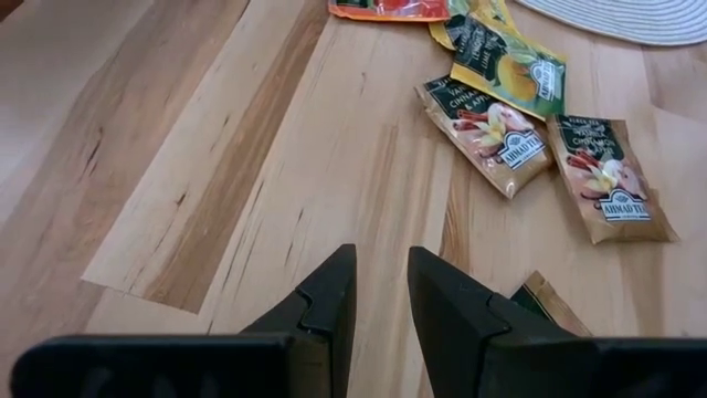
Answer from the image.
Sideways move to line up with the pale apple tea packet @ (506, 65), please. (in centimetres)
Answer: The horizontal offset in the image from the tool tip to the pale apple tea packet @ (506, 65) is 7.8 centimetres right.
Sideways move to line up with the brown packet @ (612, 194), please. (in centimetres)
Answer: The horizontal offset in the image from the tool tip to the brown packet @ (612, 194) is 12.5 centimetres right.
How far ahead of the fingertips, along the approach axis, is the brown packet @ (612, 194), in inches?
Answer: Along the gripper's pointing direction, the brown packet @ (612, 194) lies ahead of the fingertips by 3.2 inches.
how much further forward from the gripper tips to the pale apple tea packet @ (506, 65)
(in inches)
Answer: The approach depth from the fingertips to the pale apple tea packet @ (506, 65) is about 5.1 inches.
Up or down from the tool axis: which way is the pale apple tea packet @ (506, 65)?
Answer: For pointing at the pale apple tea packet @ (506, 65), the required vertical shift in gripper coordinates is up.
